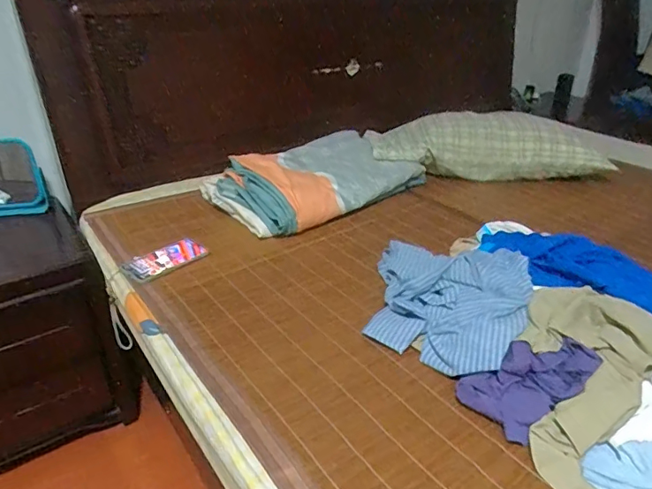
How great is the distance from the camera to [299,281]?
94.7 cm

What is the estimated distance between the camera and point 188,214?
1.118 meters

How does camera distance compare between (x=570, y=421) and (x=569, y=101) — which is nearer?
(x=570, y=421)

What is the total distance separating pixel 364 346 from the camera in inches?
30.56

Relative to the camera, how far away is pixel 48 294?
0.956 meters

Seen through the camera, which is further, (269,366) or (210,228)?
(210,228)

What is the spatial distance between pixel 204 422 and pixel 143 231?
0.543 meters

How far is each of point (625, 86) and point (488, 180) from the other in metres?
1.437

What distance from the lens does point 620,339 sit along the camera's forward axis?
687mm

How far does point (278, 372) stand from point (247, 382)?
0.048 metres

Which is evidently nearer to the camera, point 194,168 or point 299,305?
point 299,305

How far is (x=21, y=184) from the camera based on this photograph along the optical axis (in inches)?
59.72

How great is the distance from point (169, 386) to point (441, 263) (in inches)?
19.17

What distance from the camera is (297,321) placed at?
837 millimetres

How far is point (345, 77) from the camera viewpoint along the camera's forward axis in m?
1.610

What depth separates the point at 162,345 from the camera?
30.84 inches

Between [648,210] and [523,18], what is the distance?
1181mm

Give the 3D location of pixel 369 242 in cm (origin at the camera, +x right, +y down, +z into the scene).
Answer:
(9.7, -0.5, 108.9)

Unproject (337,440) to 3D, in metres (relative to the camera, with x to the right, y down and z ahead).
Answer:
(0.014, 0.248, 0.622)

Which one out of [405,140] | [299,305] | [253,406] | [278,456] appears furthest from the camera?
[405,140]

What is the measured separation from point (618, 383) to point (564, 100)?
1.965 metres

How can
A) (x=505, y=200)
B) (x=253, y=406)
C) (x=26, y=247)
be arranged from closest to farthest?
(x=253, y=406) < (x=26, y=247) < (x=505, y=200)

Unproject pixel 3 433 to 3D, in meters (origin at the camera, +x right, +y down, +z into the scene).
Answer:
(-0.681, 0.400, 1.036)
